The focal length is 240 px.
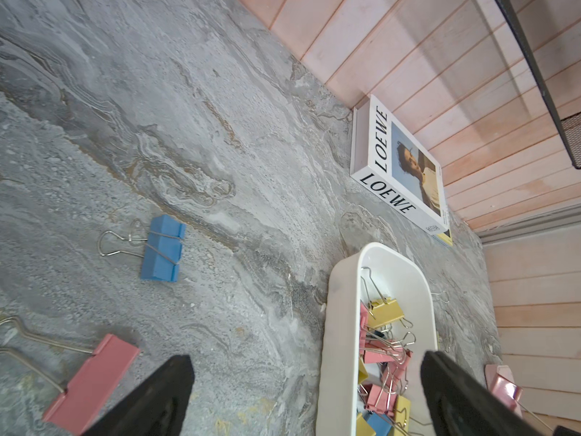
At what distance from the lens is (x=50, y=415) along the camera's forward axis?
0.157 m

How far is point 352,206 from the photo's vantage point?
1.312 feet

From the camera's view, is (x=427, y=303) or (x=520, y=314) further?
(x=520, y=314)

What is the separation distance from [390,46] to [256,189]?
349 mm

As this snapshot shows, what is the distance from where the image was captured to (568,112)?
1.418ft

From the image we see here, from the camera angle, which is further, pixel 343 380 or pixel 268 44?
pixel 268 44

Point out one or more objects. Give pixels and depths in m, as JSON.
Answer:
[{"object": "pink clip", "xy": [92, 382], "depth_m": 0.169}, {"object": "blue clip", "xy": [162, 249], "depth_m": 0.211}]

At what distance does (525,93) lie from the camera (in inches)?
16.76

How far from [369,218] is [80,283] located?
0.372 meters

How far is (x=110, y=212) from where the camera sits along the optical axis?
21.4 cm

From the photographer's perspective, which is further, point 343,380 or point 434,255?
point 434,255

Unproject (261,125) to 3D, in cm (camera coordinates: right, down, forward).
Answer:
(-3.8, -11.6, 33.7)

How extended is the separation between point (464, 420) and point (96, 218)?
0.839ft

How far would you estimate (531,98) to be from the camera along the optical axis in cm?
43.0

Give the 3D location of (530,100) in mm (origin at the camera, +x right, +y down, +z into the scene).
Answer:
(452, -207, 433)

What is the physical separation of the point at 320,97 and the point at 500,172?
487 millimetres

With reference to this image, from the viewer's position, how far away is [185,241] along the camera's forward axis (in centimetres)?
23.9

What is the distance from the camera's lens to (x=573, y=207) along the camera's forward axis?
586mm
